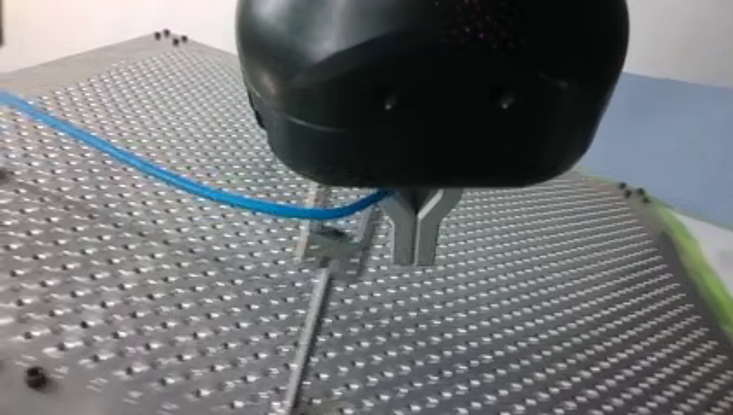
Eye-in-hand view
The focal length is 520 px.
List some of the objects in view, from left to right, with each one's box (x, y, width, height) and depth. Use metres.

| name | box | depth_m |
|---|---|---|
| black screw | [24, 367, 26, 24] | 0.269 |
| thin metal rod | [280, 268, 52, 147] | 0.263 |
| gray metal bracket | [296, 183, 86, 95] | 0.241 |

